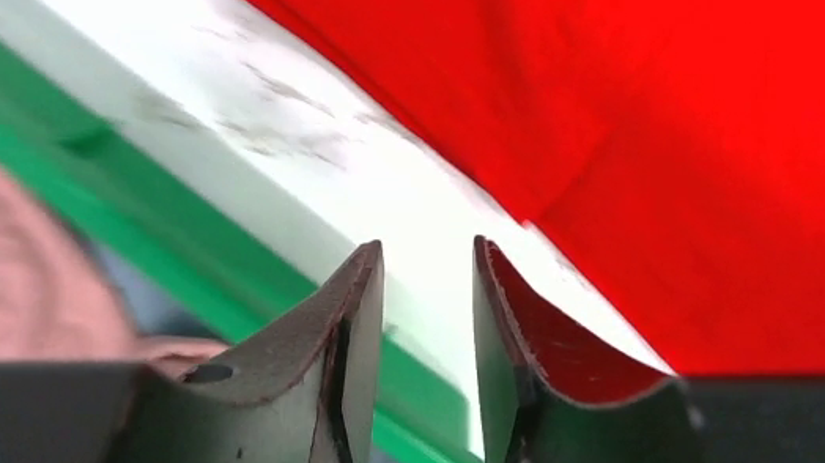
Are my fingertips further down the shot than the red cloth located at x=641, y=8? Yes.
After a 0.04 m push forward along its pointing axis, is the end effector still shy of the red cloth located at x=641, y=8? Yes.
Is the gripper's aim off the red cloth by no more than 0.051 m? No.
